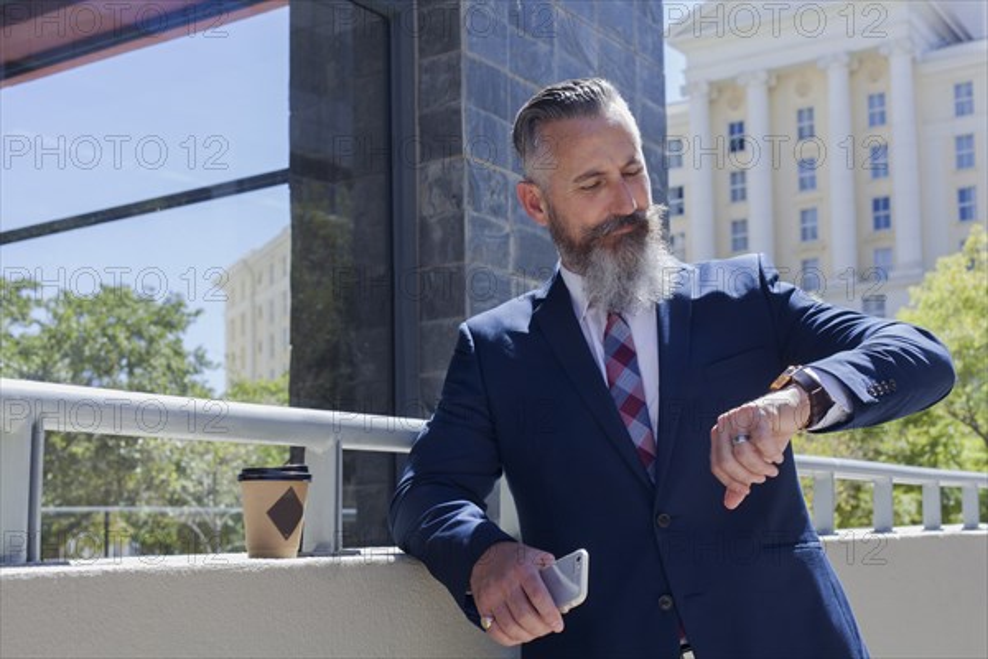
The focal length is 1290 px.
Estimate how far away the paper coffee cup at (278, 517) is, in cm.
200.6
